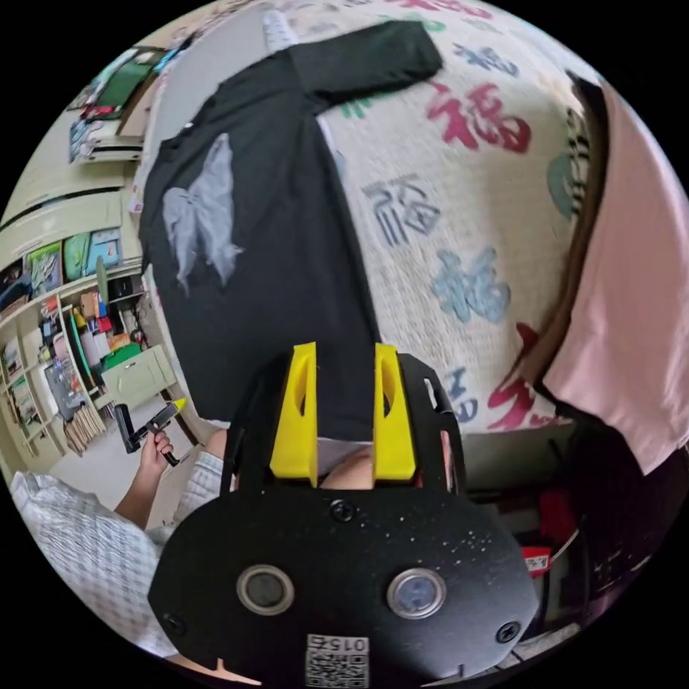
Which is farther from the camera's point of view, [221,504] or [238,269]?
[238,269]

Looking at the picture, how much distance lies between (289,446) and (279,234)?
16.5 cm

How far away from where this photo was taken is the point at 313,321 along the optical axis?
182 millimetres

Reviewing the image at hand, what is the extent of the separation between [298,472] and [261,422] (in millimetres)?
25

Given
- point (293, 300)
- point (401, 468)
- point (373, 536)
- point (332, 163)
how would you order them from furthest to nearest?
point (293, 300)
point (332, 163)
point (401, 468)
point (373, 536)

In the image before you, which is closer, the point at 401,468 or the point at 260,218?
the point at 401,468

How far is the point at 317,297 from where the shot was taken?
172 millimetres

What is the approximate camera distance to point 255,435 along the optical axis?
6.8cm

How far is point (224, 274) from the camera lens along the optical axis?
198mm

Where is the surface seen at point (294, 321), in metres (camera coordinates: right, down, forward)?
(-0.046, -0.021, 0.188)

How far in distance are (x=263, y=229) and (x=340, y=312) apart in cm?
10.3

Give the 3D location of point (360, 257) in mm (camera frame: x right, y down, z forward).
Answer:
(12, -64, 147)

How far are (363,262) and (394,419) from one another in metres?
0.116

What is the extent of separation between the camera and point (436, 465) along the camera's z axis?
58mm

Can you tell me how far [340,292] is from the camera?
6.43 inches

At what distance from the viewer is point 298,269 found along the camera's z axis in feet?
0.551

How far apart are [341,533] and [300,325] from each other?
0.167m

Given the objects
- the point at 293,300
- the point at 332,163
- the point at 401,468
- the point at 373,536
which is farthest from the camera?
the point at 293,300

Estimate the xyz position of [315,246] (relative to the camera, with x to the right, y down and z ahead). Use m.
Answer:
(-0.023, -0.077, 0.155)

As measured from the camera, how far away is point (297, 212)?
149 mm

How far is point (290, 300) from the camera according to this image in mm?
182

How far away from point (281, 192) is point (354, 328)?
0.133 metres

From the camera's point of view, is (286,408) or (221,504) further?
(286,408)
